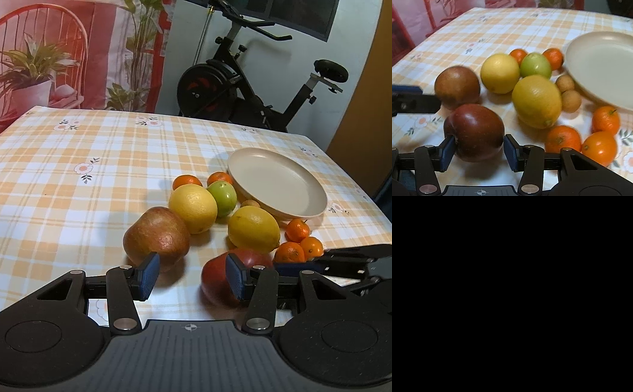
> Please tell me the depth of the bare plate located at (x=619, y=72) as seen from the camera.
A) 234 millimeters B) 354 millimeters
A
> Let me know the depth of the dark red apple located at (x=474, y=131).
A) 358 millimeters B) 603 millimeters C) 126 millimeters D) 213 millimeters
C
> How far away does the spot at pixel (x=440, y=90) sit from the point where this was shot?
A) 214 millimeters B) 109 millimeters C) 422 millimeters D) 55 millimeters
A
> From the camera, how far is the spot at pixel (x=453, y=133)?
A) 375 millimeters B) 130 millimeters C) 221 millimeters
B
